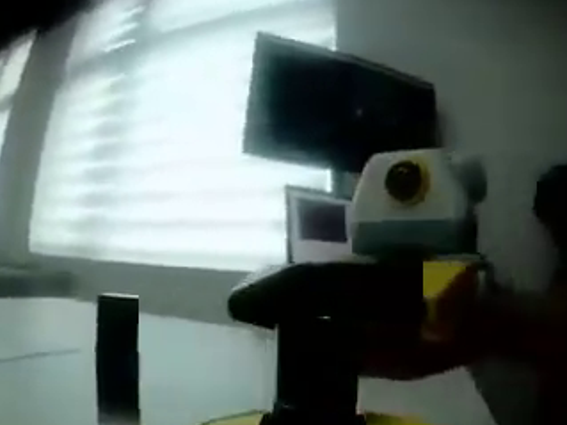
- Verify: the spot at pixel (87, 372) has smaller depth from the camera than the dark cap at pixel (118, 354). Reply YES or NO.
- NO
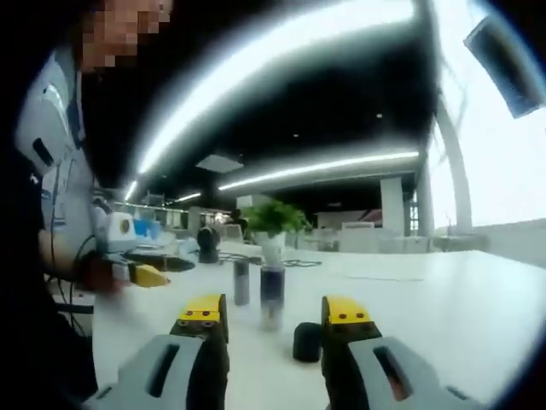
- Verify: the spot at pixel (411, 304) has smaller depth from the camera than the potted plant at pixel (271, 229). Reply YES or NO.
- YES
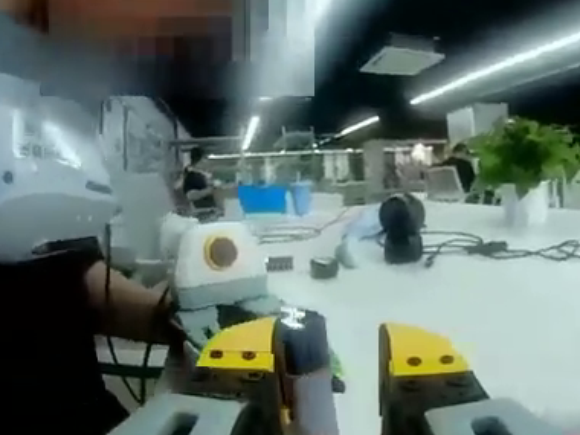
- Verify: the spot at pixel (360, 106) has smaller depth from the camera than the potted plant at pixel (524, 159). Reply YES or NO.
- NO
